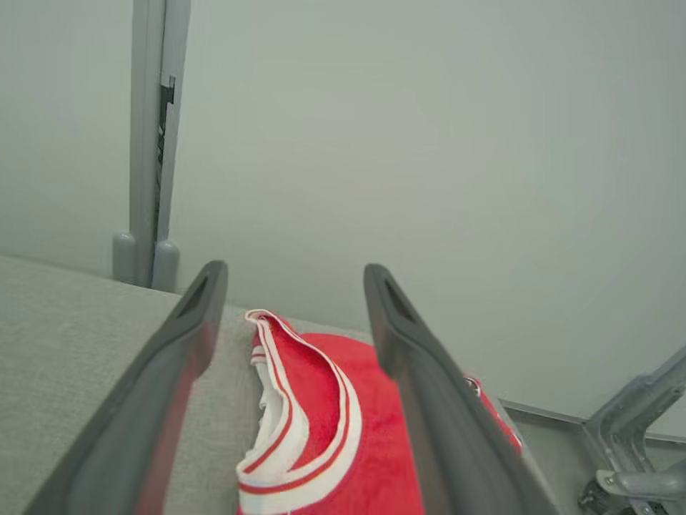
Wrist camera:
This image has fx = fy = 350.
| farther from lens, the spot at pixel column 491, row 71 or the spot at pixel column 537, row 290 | spot at pixel column 537, row 290 |
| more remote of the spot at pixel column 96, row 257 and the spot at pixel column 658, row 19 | spot at pixel column 96, row 257 |
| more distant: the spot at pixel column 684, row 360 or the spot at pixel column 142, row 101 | spot at pixel column 684, row 360 |
